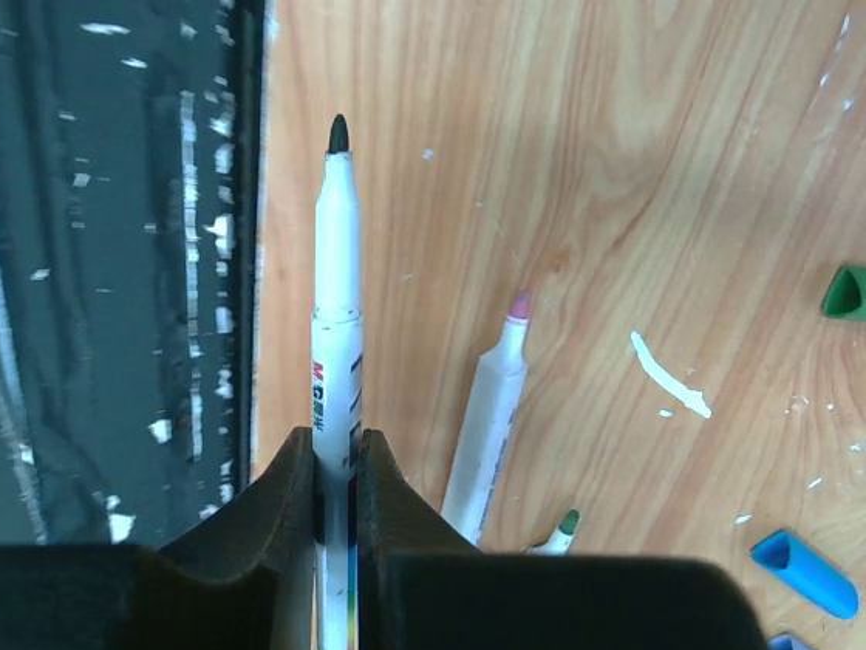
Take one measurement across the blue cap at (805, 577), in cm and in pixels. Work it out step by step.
Physical span ≈ 1.2 cm
Edges: (797, 590), (821, 557)
Apparent span = √((821 − 797)² + (590 − 557)²) = 41 px
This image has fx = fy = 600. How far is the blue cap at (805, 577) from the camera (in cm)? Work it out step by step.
Distance = focal length × physical span / apparent span = 600 × 1.2 / 41 = 17.6 cm
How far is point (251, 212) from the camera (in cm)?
14.9
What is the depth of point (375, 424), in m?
0.171
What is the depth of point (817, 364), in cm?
15.2
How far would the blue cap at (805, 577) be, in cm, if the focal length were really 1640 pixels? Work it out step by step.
Distance = focal length × physical span / apparent span = 1640 × 1.2 / 41 = 48.0 cm
